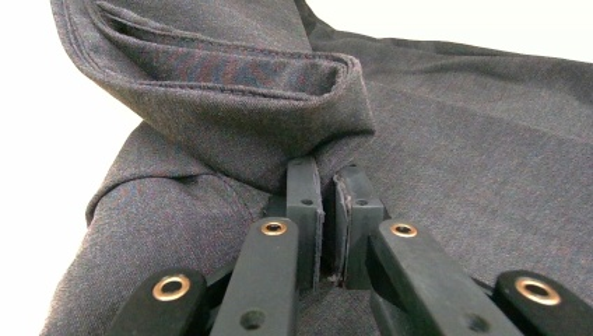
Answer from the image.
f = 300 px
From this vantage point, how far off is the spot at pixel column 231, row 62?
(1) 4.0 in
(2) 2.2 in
(1)
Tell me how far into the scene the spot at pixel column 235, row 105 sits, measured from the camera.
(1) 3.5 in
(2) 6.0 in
(1)
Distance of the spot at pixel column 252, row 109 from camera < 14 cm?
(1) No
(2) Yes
(2)
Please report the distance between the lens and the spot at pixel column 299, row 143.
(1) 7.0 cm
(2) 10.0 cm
(2)
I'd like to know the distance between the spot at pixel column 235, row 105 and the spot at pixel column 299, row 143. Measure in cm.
2.4 cm
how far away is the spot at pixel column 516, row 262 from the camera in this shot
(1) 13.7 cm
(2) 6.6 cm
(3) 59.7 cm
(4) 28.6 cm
(1)
